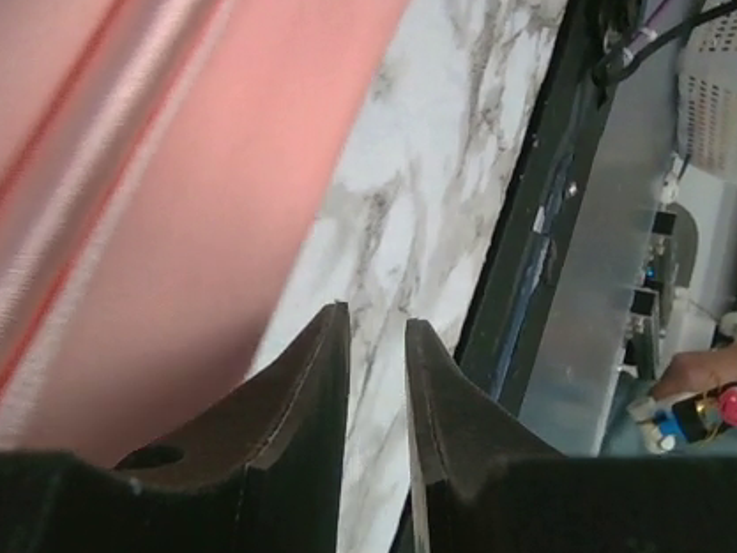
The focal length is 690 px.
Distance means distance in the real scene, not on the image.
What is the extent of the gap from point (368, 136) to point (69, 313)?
4.69 inches

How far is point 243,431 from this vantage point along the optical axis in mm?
87

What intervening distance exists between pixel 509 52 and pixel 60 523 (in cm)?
30.0

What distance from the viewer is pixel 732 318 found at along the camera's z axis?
1.05 meters

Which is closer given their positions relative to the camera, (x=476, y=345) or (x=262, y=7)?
(x=262, y=7)

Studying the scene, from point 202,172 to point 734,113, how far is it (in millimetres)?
797

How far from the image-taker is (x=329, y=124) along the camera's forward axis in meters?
0.16

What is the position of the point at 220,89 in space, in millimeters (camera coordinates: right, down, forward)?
(-28, -36, 132)

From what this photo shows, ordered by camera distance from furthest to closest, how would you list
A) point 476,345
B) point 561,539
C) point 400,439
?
point 476,345
point 400,439
point 561,539

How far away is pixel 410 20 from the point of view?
21.8 centimetres

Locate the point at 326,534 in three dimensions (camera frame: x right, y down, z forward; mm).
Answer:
(-7, 41, 113)

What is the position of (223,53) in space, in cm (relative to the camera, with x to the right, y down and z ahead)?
(-2.7, -4.2, 13.1)

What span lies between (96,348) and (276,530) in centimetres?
6.0

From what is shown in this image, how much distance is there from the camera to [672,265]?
0.92 metres

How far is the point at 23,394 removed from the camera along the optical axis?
0.11 metres

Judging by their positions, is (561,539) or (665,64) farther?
(665,64)

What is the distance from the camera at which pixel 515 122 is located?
0.33 meters

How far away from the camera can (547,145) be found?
1.268 ft

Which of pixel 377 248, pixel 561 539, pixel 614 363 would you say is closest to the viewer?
pixel 561 539

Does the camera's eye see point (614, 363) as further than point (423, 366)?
Yes

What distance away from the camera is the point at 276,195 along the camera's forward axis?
15.4 cm
